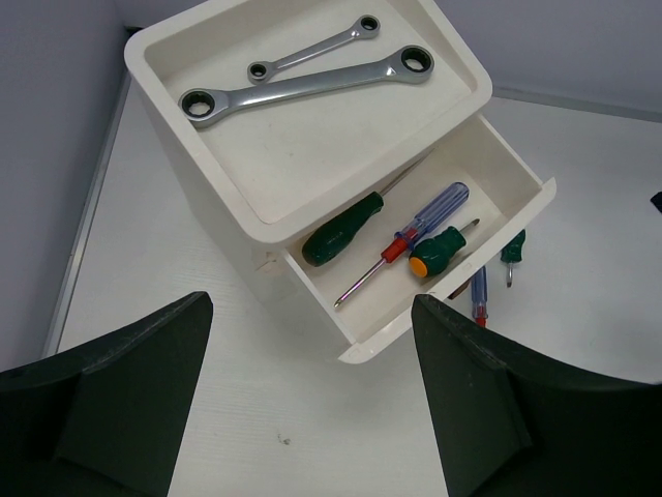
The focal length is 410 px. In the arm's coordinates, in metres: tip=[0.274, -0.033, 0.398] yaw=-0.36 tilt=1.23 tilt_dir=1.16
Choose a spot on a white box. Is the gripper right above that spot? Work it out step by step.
White box: at (272, 171)
Going straight down, the gripper lands at: (278, 372)
Gap right in the image ~ -0.020 m
Gap up in the image ~ 0.140 m
Image right, in the arm's axes = (cos(yaw), sin(yaw)) = (cos(-0.36), sin(-0.36)) = (0.936, -0.352)
Image up, in the arm's axes = (-sin(yaw), cos(yaw)) = (0.352, 0.936)
Move = gap right * image right + gap up * image up = -0.020 * (0.936, -0.352) + 0.140 * (0.352, 0.936) = (0.031, 0.138) m
New position = tip + move = (0.274, -0.033) + (0.031, 0.138) = (0.305, 0.105) m
Length of the move = sqrt(0.031**2 + 0.138**2) = 0.141 m
Lined up (within 0.02 m)? 0.141 >= 0.02, so no
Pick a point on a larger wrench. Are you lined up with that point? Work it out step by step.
Larger wrench: at (205, 106)
Going straight down, the gripper lands at: (278, 372)
Gap right in the image ~ -0.078 m
Gap up in the image ~ 0.197 m
Image right, in the arm's axes = (cos(yaw), sin(yaw)) = (cos(-0.36), sin(-0.36)) = (0.936, -0.352)
Image up, in the arm's axes = (-sin(yaw), cos(yaw)) = (0.352, 0.936)
Move = gap right * image right + gap up * image up = -0.078 * (0.936, -0.352) + 0.197 * (0.352, 0.936) = (-0.004, 0.212) m
New position = tip + move = (0.274, -0.033) + (-0.004, 0.212) = (0.270, 0.179) m
Length of the move = sqrt((-0.004)**2 + 0.212**2) = 0.212 m
Lined up (within 0.02 m)? 0.212 >= 0.02, so no
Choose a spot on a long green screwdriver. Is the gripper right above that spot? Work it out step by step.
Long green screwdriver: at (334, 235)
Going straight down, the gripper lands at: (278, 372)
Gap right in the image ~ 0.040 m
Gap up in the image ~ 0.108 m
Image right, in the arm's axes = (cos(yaw), sin(yaw)) = (cos(-0.36), sin(-0.36)) = (0.936, -0.352)
Image up, in the arm's axes = (-sin(yaw), cos(yaw)) = (0.352, 0.936)
Move = gap right * image right + gap up * image up = 0.040 * (0.936, -0.352) + 0.108 * (0.352, 0.936) = (0.075, 0.087) m
New position = tip + move = (0.274, -0.033) + (0.075, 0.087) = (0.349, 0.054) m
Length of the move = sqrt(0.075**2 + 0.087**2) = 0.115 m
Lined up (within 0.02 m)? 0.115 >= 0.02, so no
